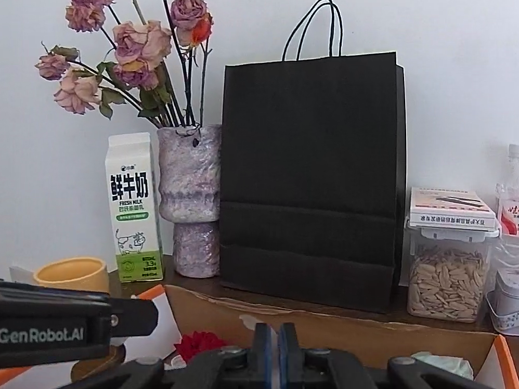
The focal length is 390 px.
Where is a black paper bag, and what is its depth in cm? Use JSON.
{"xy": [314, 133], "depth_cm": 48.2}
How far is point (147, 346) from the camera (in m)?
0.353
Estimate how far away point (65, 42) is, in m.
0.788
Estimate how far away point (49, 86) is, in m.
0.843
